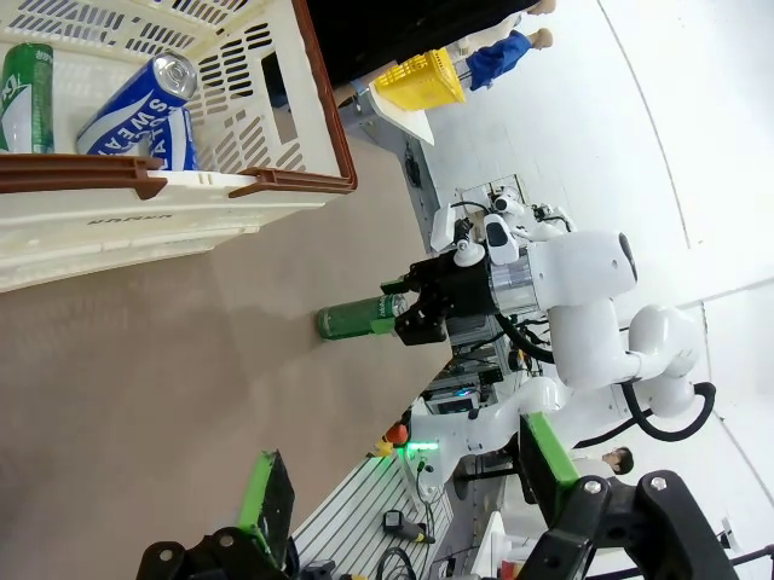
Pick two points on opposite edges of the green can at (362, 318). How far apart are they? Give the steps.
True size ≈ 4.7 cm
Edge pixels: (360, 302), (365, 334)
Size in the image = sqrt((365 - 360)^2 + (334 - 302)^2) = 32 px
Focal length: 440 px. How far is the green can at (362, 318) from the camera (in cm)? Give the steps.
Depth = focal length * true size / size in the image = 440 * 4.7 / 32 = 64.6 cm
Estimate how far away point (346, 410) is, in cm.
69.0
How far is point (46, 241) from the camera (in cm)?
20.8
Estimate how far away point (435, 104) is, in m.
1.346
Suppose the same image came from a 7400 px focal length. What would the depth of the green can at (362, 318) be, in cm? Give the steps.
Depth = focal length * true size / size in the image = 7400 * 4.7 / 32 = 1086.9 cm
